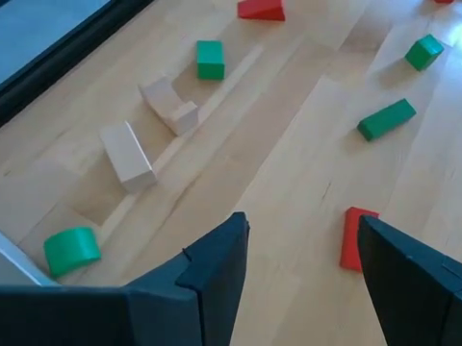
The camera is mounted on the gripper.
To close the gap between the wood block located at x=125, y=153 and the long green block located at x=211, y=62 by moving only the long green block located at x=211, y=62, which way should the arm slide it in the image, left or right?
A) right
B) left
Answer: B) left
In image pixels, stepping by dx = x of the long green block located at x=211, y=62 minus x of the wood block located at x=125, y=153 moves you which way, right or left?
A) left
B) right
Answer: B) right
Sweeping upward from the bottom border of the picture, would the wood block located at x=125, y=153 be reached before the long green block located at x=211, y=62?
A) yes
B) no
Answer: A) yes
Suppose the red block located at x=350, y=259 gets flicked horizontally so it crosses the whole picture before leaving. Does it go right or left?
A) left
B) right
Answer: A) left
